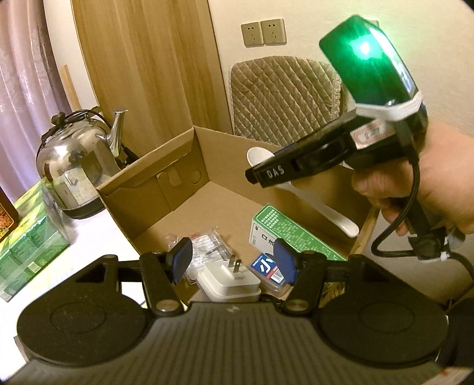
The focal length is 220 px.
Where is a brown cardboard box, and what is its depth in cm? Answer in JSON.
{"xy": [190, 186], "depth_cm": 43.1}
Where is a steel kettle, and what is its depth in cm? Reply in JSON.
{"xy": [76, 155], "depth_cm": 40.4}
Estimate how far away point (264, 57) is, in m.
0.618
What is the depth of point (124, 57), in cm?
51.0
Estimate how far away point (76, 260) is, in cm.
34.7
